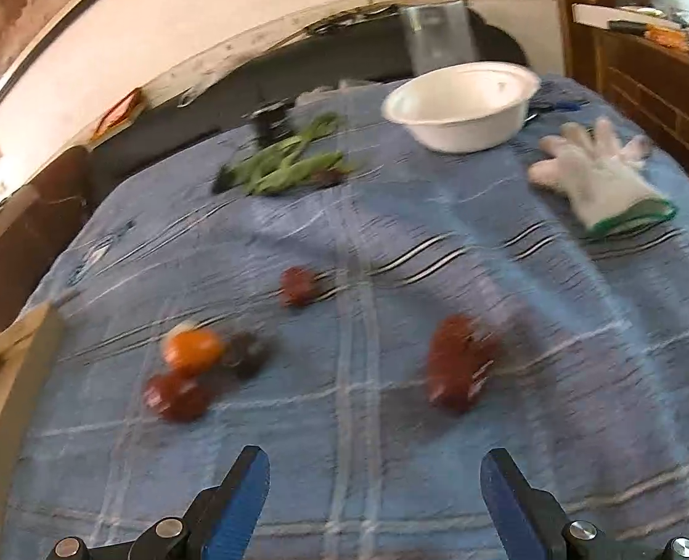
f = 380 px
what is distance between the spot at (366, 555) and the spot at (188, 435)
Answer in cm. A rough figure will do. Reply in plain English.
Best guess: 12 centimeters.
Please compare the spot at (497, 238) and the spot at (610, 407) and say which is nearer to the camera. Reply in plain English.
That's the spot at (610, 407).
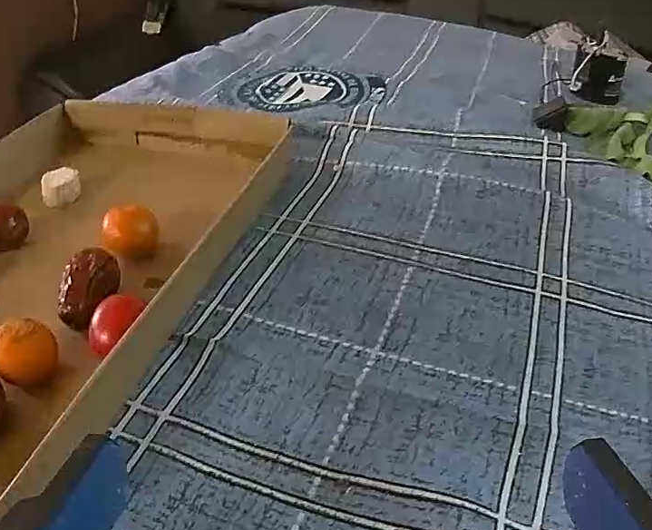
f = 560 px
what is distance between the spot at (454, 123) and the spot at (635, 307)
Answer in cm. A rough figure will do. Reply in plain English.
Best guess: 22 centimeters.
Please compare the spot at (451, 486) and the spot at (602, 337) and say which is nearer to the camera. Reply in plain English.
That's the spot at (451, 486).
